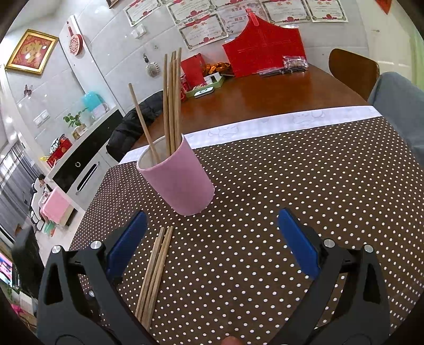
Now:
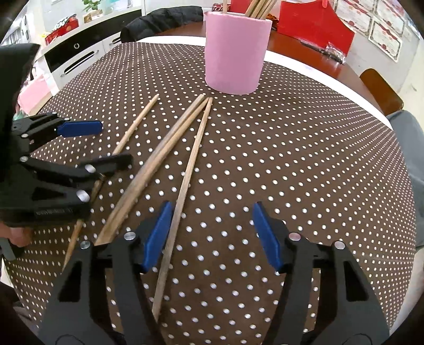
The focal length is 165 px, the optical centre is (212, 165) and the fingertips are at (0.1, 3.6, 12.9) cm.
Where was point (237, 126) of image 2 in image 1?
[199, 250]
